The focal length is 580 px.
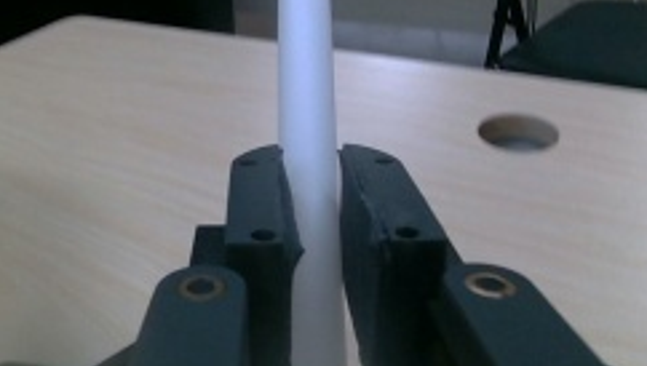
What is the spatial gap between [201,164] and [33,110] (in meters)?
0.197

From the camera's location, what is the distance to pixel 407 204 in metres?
0.085

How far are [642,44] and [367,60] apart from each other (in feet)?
2.350

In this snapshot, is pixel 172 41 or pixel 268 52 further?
pixel 172 41

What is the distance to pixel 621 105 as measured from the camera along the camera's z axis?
1.347ft

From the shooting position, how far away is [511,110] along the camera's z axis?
417 millimetres

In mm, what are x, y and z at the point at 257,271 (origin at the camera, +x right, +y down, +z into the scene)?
(-9, 12, 77)

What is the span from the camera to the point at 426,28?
1583 mm

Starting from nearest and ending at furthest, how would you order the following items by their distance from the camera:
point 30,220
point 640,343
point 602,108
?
point 640,343, point 30,220, point 602,108

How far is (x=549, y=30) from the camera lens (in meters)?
1.092

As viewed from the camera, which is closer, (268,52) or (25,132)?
(25,132)

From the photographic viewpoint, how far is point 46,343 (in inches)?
10.51

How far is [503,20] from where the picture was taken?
105.4 cm

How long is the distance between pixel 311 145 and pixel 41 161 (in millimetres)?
346

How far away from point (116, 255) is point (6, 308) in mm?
61

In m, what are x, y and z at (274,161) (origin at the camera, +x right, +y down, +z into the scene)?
(-0.009, -0.004, 0.107)

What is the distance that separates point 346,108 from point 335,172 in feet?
1.045

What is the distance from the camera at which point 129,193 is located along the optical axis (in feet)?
1.195

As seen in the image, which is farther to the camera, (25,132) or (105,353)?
(25,132)

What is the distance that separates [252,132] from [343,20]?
1.371 metres

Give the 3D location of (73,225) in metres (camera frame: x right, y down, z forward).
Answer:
(-0.152, 0.026, 0.340)

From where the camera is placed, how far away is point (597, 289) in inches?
10.97

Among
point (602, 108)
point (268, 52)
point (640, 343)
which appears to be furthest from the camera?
point (268, 52)
